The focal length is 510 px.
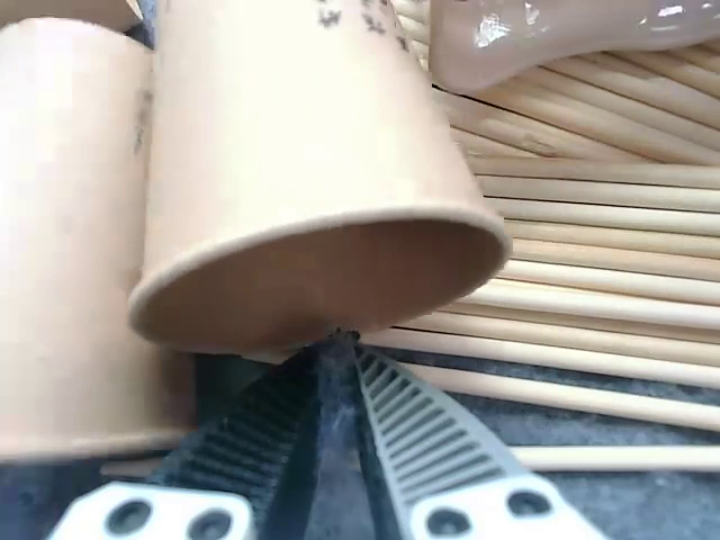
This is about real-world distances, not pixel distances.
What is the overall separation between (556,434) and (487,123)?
8.6 centimetres

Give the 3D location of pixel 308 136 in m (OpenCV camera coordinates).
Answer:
(-0.007, -0.019, 0.073)

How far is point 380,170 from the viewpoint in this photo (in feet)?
0.23

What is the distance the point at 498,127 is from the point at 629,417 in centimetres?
8.3

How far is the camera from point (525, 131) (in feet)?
0.46

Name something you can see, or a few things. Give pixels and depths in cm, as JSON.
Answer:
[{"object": "brown paper cup", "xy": [305, 169], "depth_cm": 7.1}]

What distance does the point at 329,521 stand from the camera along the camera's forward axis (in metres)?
0.14

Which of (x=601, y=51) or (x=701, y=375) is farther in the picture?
(x=601, y=51)

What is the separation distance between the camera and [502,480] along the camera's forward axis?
77mm

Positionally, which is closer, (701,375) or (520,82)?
(701,375)

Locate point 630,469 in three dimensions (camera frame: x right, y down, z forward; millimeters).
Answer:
(65, 48, 123)

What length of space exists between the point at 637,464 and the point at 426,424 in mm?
63

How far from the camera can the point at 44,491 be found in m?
0.15

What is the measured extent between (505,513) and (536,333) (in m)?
0.07

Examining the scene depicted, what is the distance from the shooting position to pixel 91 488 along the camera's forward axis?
0.483ft

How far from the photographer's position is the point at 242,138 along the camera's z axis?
7.5 cm

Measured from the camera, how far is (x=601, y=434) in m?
0.13
